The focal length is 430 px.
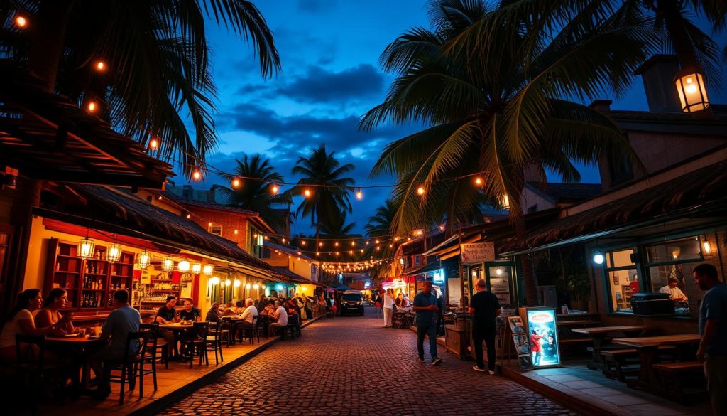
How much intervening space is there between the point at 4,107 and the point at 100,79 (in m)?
2.88

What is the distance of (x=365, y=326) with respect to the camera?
84.0 feet

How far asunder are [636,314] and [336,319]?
28314 millimetres

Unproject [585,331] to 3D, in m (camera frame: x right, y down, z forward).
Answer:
(4.45, 2.48, 8.52)

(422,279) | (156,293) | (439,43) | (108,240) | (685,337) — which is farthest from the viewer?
(422,279)

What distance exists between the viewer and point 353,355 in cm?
1278

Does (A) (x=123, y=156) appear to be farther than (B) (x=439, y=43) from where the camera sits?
No

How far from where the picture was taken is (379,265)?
5428 centimetres

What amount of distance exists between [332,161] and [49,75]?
3551cm

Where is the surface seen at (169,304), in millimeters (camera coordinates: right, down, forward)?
(-5420, 2695, 11875)

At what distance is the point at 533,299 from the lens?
11.2 meters

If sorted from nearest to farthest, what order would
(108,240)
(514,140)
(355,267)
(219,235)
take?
(514,140) → (108,240) → (219,235) → (355,267)

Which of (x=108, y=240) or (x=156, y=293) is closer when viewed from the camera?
(x=108, y=240)

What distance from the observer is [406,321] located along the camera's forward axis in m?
24.7

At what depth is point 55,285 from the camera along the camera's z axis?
9.29 meters

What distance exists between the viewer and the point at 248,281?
92.9 feet

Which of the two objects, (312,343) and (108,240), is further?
(312,343)

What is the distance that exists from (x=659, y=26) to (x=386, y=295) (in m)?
19.2

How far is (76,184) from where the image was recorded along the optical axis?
8.31 meters

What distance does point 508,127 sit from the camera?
941 centimetres

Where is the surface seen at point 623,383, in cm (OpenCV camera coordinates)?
(454, 306, 743)

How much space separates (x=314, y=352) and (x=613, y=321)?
8.78 m

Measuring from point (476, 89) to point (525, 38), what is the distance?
14.5ft
